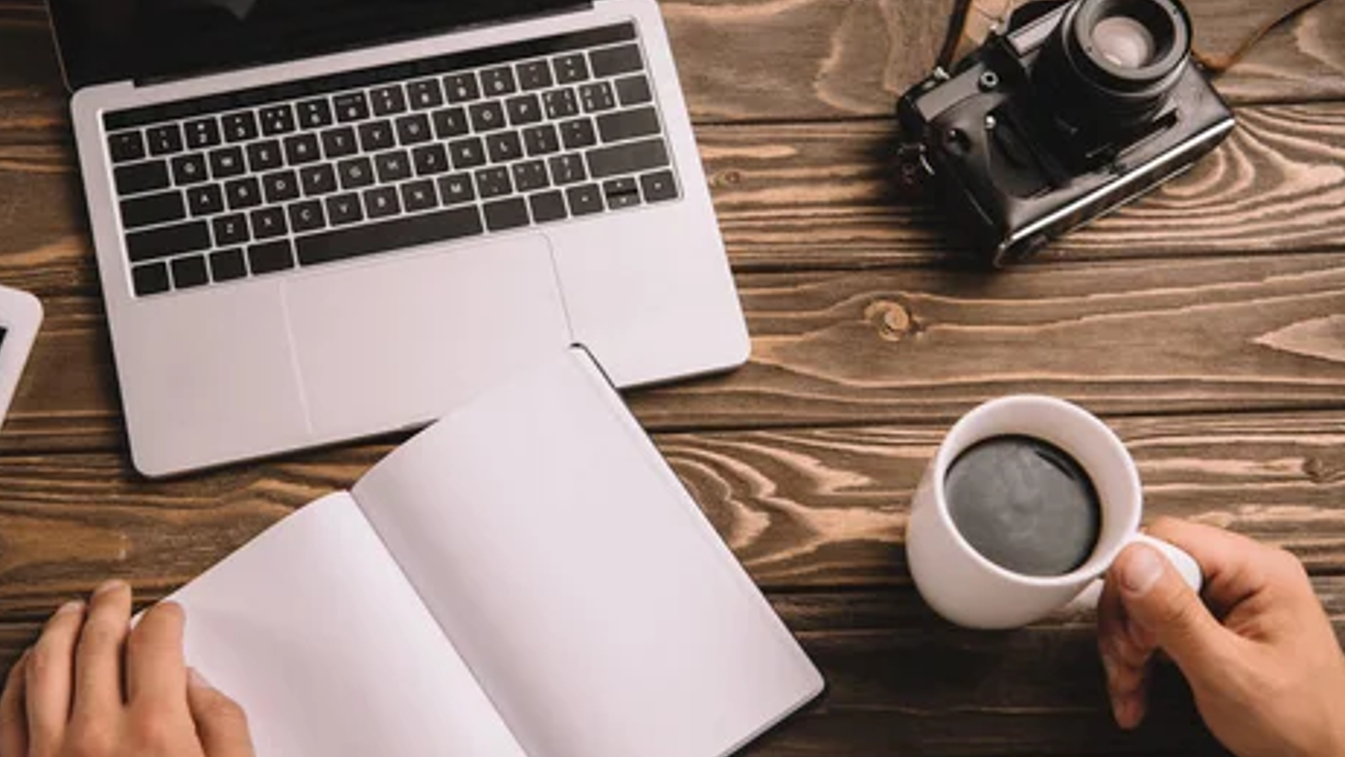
Estimate the actual length of the black camera seen at (1064, 117). No need to be exact. Don't use digits. Answer: Six inches.
What is the longest dimension of the laptop keyboard? No need to be exact. Don't use digits. Answer: Eleven inches.
depth from camera for the black camera seen at (1064, 117)
No need to be exact. Don't use digits. Answer: Forty inches.
The white coffee cup — how wide is it in reality? No need to be exact. Don't use digits. Answer: Four inches.
